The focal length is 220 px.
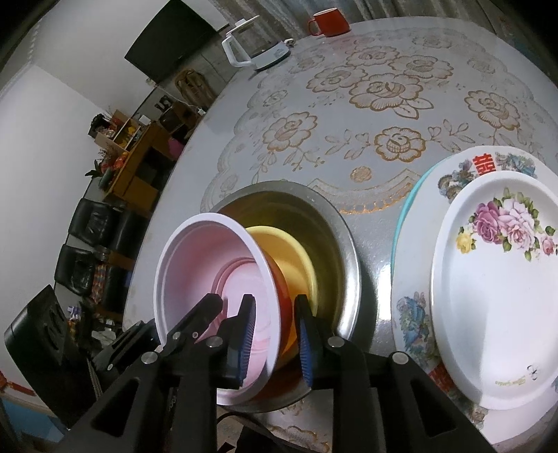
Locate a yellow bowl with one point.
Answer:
(297, 251)

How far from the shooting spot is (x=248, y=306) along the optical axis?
0.106 m

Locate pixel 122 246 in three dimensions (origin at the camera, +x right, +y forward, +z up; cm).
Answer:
(-178.1, 198.0, -19.2)

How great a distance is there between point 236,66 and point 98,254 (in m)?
2.460

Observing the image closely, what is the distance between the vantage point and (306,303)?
4.28 inches

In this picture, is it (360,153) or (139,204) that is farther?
(139,204)

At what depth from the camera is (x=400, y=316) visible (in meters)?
0.094

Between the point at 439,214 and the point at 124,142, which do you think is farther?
the point at 124,142

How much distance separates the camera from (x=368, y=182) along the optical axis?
0.613 ft

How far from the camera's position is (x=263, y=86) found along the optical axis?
0.439 m

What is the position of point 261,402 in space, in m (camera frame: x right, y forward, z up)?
(-0.010, 0.095, -0.103)

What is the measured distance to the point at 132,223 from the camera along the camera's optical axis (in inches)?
84.15

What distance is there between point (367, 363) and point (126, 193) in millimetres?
2788

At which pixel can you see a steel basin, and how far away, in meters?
(346, 258), 0.114 meters

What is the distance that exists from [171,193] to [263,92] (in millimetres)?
306

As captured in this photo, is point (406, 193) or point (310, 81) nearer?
point (406, 193)

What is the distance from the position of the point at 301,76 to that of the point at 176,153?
2604 millimetres

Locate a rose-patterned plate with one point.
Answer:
(496, 314)

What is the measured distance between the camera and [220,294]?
0.564 ft

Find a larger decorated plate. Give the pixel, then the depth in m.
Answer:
[416, 321], 0.090 m

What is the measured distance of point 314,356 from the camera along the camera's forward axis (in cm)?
6.8
